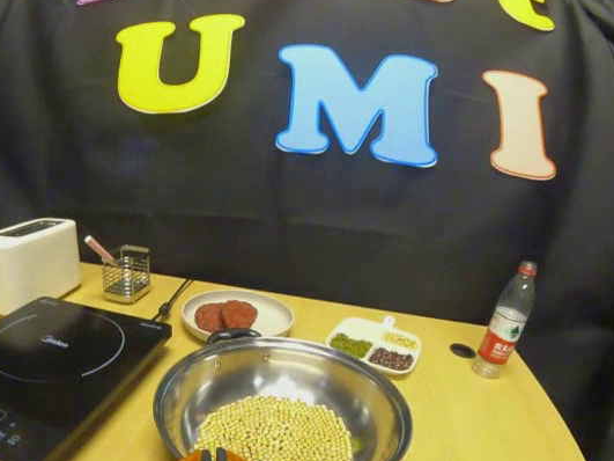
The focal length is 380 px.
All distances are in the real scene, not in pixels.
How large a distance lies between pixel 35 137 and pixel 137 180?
0.368 metres

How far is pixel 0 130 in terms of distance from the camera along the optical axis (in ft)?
2.612

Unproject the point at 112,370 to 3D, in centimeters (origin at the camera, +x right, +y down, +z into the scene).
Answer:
(-22.2, 18.0, 35.8)

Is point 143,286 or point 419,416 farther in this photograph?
point 143,286

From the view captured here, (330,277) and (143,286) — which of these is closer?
(143,286)

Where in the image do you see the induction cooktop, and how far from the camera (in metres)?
(32, 378), 0.294 metres

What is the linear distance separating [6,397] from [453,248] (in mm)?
868

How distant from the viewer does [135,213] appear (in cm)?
85.3

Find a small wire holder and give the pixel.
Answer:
(128, 273)

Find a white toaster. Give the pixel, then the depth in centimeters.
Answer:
(27, 264), 51.2 centimeters

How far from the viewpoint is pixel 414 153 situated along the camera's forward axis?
0.795m

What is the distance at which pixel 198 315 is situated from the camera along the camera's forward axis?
0.623 meters

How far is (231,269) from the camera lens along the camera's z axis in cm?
86.5

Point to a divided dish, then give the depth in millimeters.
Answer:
(375, 344), 623 millimeters

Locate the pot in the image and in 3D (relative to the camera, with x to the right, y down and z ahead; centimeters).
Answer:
(282, 409), at (-2.0, 23.3, 38.7)

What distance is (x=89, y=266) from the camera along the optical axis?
31.91 inches

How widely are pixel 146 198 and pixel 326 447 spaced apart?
2.461 feet

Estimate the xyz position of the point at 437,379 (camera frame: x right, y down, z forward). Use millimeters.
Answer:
(232, 262, 552)

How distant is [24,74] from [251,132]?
0.719m

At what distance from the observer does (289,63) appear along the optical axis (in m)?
0.784

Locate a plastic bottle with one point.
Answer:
(505, 321)

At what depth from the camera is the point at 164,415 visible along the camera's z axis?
0.287 meters
